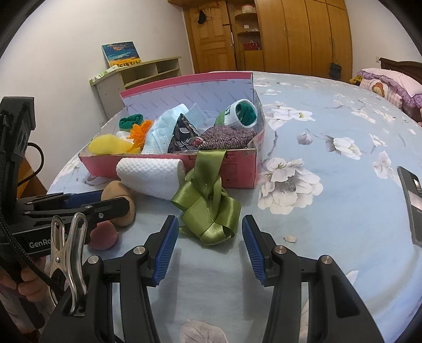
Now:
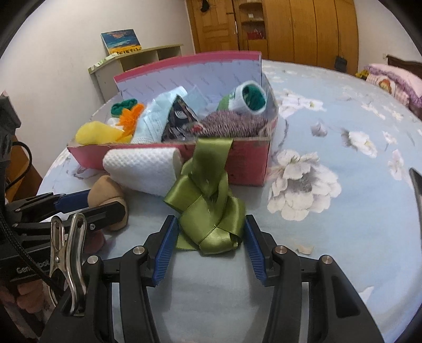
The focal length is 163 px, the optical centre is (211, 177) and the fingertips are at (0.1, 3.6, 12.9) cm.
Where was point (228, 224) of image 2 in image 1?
[222, 219]
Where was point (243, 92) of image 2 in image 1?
[236, 109]
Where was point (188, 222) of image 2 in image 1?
[191, 218]
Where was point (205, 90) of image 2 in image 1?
[203, 106]
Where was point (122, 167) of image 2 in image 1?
[134, 172]
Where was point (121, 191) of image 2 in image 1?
[130, 193]
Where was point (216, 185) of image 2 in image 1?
[212, 187]
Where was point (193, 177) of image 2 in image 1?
[194, 182]
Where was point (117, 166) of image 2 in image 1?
[129, 172]
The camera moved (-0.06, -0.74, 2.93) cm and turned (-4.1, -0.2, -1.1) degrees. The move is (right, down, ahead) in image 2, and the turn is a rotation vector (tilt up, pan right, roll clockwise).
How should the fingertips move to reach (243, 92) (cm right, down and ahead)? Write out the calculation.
Same point in image 1: (236, 109)
Lens distortion: too large to triangulate
Depth ≈ 16.5 cm
Right of the camera ≈ 3.6 cm
Down from the camera ≈ -9.6 cm
Offset = (right, down, depth) − fingertips = (3.6, -9.6, 16.5) − (0.1, 3.6, 12.9) = (3.5, -13.2, 3.6) cm
Would the fingertips close on that exact spot? no
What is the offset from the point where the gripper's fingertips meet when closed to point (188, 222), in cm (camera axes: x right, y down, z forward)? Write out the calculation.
Same point in image 1: (191, 218)
Lens distortion: small
Without the rotation = (191, 218) rotated by (4.1, 0.2, 1.1) degrees = (191, 205)
Parallax in y = 205 − 222 = -17 px
Pixels from centre = 205 − 177 = 28 px
Depth = (focal length × move down − pixels from centre × move ahead) ÷ parallax = (163 × (-0.74) − 28 × 2.93) ÷ (-17) = (-120.62 − 82.04) ÷ (-17) = -202.66 ÷ (-17) = 11.9 cm
Right of the camera = (x − centre x) × depth ÷ focal length = (188 − 211) × 11.9 ÷ 163 = -1.7 cm
Down from the camera = (y − centre y) × depth ÷ focal length = (222 − 177) × 11.9 ÷ 163 = 3.3 cm
Offset = (right, down, depth) − fingertips = (-1.7, 3.3, 11.9) − (0.1, 3.6, 12.9) = (-1.8, -0.3, -1.0) cm
Would the fingertips close on that exact spot? yes
